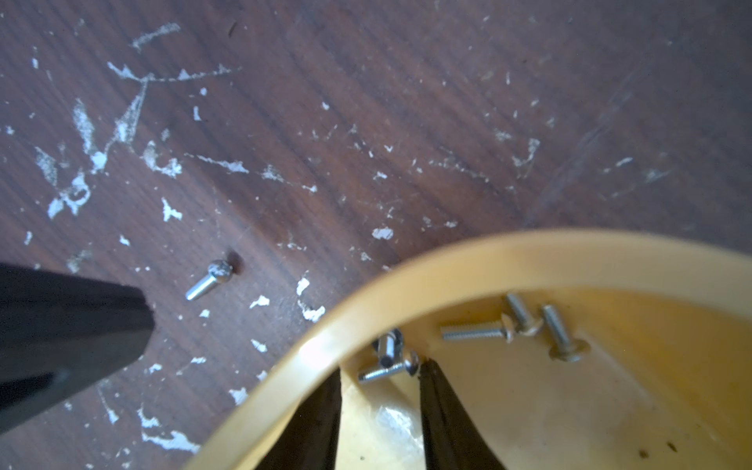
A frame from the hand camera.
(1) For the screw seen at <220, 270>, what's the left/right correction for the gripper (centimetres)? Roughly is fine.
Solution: left: 7 centimetres
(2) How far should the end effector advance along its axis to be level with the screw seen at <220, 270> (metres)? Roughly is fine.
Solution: 0.03 metres
